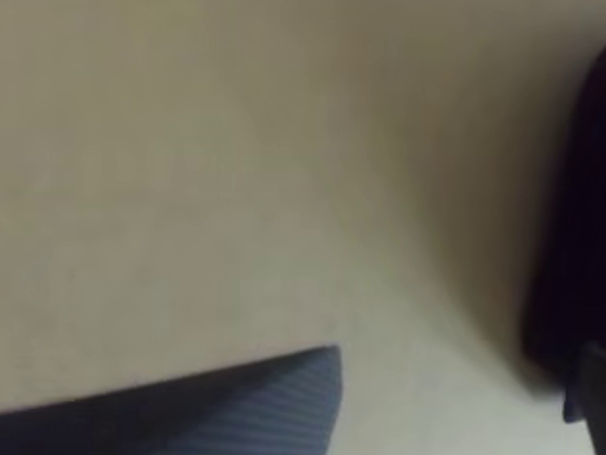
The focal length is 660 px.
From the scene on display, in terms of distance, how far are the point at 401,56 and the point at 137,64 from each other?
0.109m

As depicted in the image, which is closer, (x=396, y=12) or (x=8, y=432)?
(x=8, y=432)

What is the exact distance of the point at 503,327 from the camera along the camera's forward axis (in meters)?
0.276

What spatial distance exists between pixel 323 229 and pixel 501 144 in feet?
0.312

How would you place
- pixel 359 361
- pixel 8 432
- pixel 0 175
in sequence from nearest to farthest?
pixel 8 432 → pixel 0 175 → pixel 359 361

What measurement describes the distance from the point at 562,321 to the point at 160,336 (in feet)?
0.547

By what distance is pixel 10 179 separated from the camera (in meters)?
0.204

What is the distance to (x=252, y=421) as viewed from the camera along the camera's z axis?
0.079m

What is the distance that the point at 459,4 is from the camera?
27.9 centimetres

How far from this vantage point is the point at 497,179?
281mm

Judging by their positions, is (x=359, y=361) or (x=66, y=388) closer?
(x=66, y=388)

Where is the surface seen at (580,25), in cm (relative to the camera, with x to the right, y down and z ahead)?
(14.1, -10.5, 31.0)

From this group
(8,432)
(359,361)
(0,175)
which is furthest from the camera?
(359,361)

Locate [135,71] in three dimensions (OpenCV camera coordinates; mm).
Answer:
(-60, -53, 223)

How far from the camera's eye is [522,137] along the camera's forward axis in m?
0.288

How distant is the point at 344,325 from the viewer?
9.73 inches

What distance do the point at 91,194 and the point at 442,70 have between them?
15.3 centimetres

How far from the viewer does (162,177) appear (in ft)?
0.737

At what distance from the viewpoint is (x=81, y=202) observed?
21.3 centimetres

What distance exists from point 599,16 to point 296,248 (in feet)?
0.698

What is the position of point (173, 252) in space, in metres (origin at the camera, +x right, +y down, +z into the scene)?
(-0.045, 0.009, 0.225)

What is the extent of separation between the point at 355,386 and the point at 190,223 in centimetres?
8.7

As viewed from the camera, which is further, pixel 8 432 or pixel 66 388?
pixel 66 388
